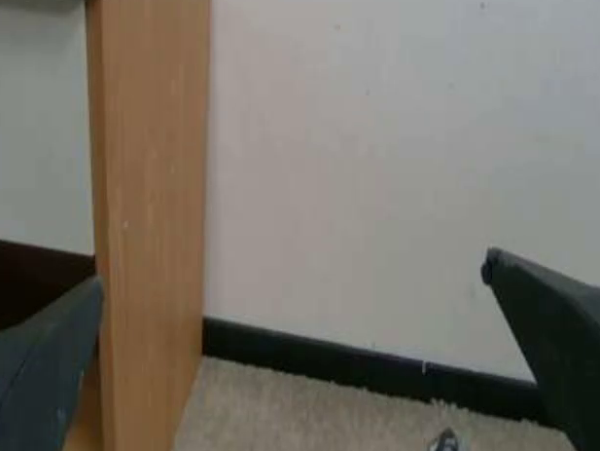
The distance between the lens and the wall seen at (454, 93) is sixty-four centimetres.
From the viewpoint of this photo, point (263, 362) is seventy-six centimetres away.
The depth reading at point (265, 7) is sixty-two centimetres.
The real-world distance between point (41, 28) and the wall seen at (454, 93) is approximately fifty centimetres.
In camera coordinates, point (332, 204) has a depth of sixty-nine centimetres.
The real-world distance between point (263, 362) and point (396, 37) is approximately forty-two centimetres.
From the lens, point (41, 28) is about thirty-two centimetres away.
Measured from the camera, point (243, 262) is seventy-two centimetres away.
